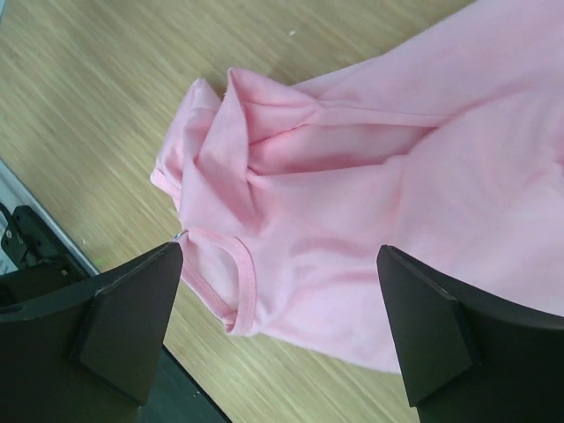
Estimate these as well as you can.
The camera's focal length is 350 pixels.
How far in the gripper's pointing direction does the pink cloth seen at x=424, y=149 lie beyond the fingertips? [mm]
~75 millimeters.
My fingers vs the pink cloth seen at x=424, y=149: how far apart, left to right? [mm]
85 millimeters to the right.
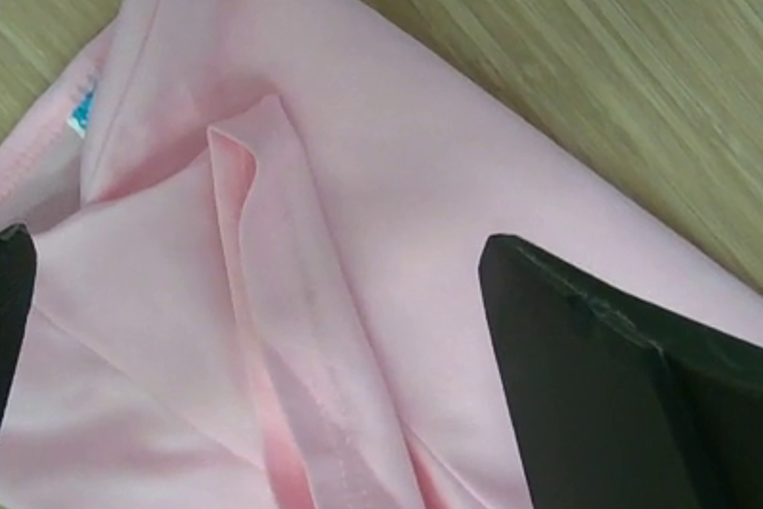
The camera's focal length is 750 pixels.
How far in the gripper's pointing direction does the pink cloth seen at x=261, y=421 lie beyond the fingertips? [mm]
~13 millimeters.
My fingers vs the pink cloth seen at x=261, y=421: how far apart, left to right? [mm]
3 millimeters to the left.
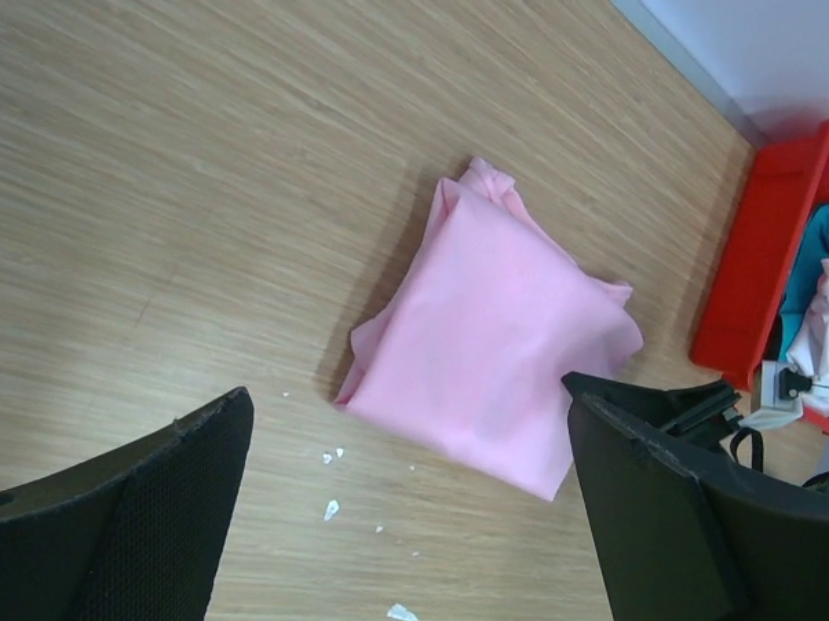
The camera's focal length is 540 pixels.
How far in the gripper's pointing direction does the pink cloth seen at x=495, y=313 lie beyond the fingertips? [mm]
~195 millimeters.
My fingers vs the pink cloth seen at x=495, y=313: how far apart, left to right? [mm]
57 millimeters to the right.
